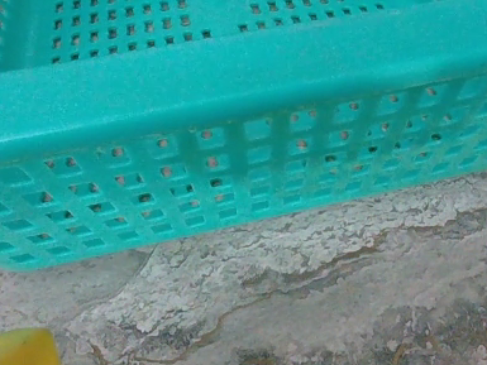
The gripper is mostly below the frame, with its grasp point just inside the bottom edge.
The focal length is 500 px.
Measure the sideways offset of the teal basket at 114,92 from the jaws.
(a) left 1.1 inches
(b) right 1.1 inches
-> (a)
